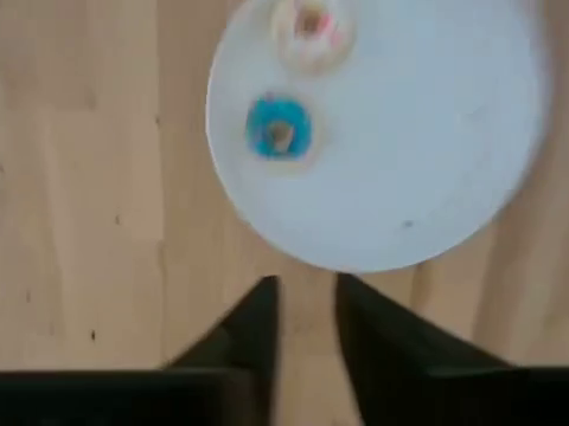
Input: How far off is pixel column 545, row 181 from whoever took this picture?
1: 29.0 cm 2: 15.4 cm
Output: 1
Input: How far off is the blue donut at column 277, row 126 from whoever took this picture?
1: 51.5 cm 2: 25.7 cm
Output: 2
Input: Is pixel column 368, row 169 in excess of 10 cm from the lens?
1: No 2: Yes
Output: 2
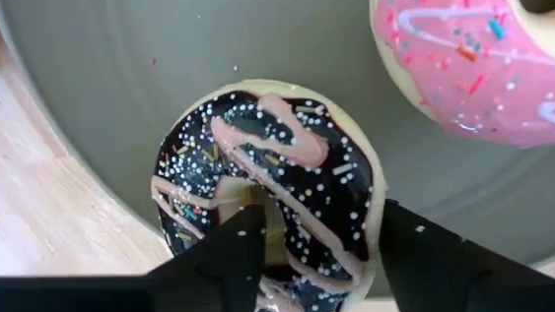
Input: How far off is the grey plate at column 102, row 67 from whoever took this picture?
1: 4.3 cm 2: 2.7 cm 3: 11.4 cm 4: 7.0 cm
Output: 3
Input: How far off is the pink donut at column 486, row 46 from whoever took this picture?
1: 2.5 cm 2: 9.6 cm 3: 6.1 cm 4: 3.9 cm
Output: 3
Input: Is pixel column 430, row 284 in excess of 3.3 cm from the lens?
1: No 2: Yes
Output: 2
